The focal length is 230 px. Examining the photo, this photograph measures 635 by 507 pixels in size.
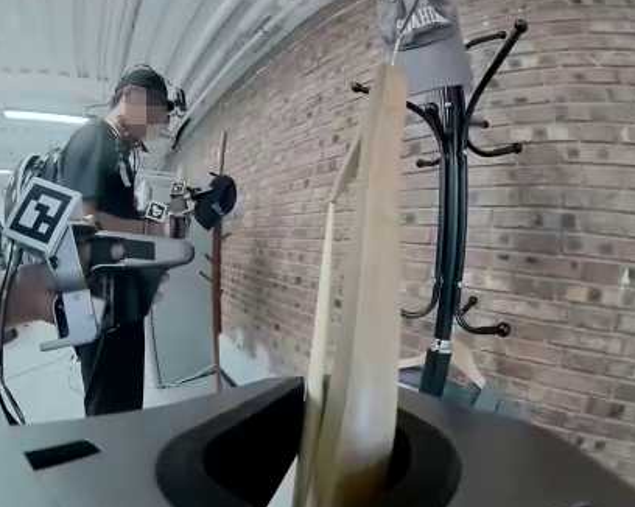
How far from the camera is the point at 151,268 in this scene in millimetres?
221

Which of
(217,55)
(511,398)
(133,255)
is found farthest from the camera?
(217,55)

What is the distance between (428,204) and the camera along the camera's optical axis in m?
0.694

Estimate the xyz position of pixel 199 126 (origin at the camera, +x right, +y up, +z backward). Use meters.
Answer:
(-1.351, 1.471, -2.381)

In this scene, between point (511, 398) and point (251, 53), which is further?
point (251, 53)

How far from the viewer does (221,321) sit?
1.843 m

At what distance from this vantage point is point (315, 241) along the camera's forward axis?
41.62 inches

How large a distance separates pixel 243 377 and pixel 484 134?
1.892 metres

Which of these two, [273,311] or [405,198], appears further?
[273,311]

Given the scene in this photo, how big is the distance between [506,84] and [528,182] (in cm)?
30.7

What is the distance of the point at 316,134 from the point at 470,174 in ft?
2.334

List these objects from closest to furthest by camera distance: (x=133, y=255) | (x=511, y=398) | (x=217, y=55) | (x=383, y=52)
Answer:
(x=133, y=255) < (x=511, y=398) < (x=383, y=52) < (x=217, y=55)

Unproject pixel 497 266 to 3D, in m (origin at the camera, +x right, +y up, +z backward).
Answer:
(0.493, -0.033, -0.553)

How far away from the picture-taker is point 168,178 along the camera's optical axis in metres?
2.861

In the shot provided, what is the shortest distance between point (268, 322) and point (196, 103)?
2172 millimetres

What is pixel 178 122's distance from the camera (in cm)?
235.6

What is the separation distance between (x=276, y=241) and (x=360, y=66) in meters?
0.943

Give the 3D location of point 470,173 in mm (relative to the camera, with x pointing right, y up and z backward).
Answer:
(446, 237, -599)

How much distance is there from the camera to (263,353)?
137.7 centimetres

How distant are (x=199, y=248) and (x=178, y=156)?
2.305 m

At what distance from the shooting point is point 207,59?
146.8 cm

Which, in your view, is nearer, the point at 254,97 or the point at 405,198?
the point at 405,198

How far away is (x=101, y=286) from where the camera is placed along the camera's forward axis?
20.0cm
